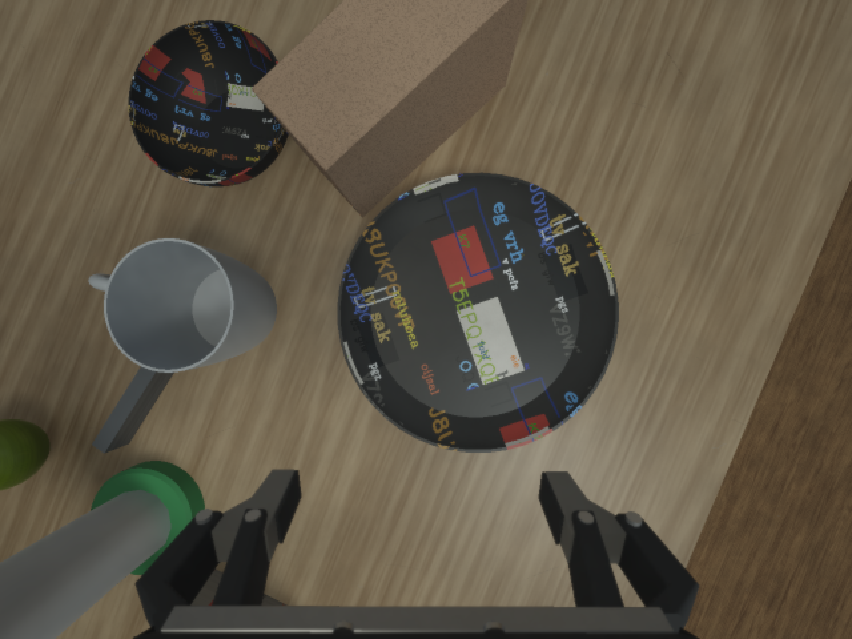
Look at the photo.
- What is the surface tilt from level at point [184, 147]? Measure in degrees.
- 43°
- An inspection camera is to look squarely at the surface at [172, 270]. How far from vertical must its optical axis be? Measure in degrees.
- 85°
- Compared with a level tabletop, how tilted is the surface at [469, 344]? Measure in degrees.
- 0°
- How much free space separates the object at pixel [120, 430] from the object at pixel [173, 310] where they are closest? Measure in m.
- 0.008 m
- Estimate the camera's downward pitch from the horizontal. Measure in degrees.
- 87°
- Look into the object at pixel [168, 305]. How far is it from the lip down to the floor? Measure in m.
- 0.077 m
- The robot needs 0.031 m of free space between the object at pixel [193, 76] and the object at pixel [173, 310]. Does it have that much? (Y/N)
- Y
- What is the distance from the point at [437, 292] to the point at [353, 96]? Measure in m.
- 0.153 m
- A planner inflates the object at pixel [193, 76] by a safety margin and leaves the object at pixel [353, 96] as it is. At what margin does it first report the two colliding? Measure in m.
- 0.008 m
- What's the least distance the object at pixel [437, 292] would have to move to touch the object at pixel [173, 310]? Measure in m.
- 0.056 m
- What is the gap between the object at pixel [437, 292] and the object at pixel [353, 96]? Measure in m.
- 0.014 m
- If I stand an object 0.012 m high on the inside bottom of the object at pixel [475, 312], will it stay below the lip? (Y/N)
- Y
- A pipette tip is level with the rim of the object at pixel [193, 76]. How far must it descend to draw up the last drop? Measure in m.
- 0.041 m
